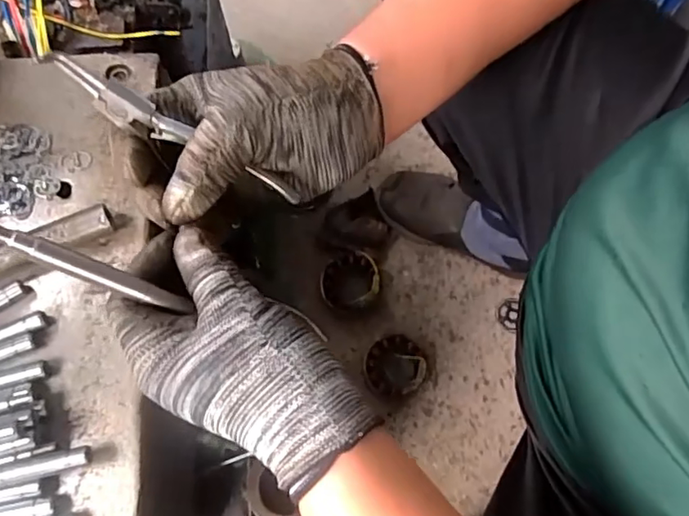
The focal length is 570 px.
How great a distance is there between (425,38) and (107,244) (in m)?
0.252

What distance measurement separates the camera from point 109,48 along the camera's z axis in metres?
0.563

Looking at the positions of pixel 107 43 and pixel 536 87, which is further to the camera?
pixel 107 43

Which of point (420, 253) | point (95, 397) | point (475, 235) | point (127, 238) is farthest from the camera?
point (420, 253)

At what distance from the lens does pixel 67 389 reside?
0.365 metres

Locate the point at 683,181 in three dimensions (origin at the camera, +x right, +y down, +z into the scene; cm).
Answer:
(19.1, -4.3, 32.1)

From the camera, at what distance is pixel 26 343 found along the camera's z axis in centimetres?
36.4

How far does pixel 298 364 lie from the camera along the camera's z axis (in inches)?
10.35

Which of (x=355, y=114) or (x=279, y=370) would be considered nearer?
(x=279, y=370)

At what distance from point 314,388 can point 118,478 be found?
0.168 m

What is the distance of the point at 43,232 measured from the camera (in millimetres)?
382

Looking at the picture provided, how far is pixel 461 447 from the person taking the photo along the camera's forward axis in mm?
770

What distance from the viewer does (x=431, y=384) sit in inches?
30.96

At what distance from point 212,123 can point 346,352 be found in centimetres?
55.9

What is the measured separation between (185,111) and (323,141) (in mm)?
77

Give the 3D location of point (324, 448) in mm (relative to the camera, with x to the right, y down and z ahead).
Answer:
(-9, 85, 254)

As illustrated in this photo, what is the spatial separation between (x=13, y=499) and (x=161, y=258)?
0.561ft

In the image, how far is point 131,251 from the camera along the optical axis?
39.8cm

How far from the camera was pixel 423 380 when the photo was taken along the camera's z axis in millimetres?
777

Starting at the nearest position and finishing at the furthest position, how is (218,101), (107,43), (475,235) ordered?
(218,101), (107,43), (475,235)

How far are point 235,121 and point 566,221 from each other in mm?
257

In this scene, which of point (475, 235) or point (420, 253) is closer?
point (475, 235)

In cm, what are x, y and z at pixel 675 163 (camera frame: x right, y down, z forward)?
(19.3, -5.5, 33.2)
